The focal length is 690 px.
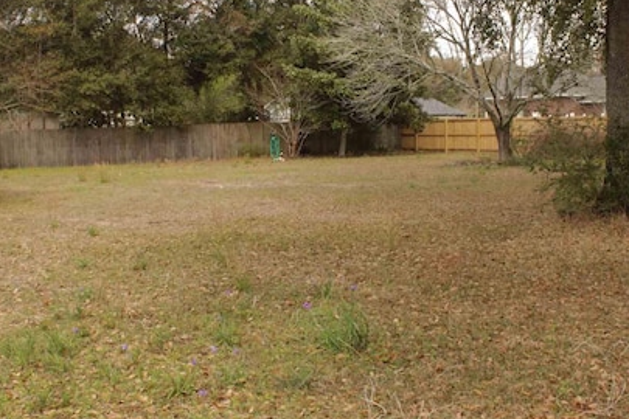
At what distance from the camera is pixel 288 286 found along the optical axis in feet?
19.2

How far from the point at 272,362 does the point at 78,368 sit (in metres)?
1.15

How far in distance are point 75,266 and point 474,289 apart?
385cm

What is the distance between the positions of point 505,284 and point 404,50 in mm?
16327

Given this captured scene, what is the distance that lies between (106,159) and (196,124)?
13.0 ft

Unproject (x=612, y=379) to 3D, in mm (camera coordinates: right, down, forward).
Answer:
(1589, 904, 3715)

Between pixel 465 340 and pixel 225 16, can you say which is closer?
pixel 465 340

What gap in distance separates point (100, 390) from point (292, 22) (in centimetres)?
2580

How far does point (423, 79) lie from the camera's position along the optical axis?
71.2 ft

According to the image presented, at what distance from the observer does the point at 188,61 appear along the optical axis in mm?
28267

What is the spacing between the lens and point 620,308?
491 cm

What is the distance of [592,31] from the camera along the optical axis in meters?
8.55

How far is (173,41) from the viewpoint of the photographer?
28.0 m

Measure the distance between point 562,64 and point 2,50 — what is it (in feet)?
65.3

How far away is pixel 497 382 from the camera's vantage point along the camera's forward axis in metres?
3.74

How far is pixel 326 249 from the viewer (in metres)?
7.48

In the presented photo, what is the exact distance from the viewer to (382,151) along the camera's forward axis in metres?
31.2

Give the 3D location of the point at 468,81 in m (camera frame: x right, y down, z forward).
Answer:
(4.77, -3.98, 21.24)

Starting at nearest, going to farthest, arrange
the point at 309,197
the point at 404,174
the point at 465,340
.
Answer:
the point at 465,340
the point at 309,197
the point at 404,174

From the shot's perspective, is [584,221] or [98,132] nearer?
[584,221]

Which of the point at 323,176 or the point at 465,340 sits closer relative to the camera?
the point at 465,340

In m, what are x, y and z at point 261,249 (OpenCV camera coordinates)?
(-0.58, 0.43, 7.56)

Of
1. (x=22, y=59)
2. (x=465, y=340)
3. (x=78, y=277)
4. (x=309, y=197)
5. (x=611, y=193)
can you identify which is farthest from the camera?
(x=22, y=59)
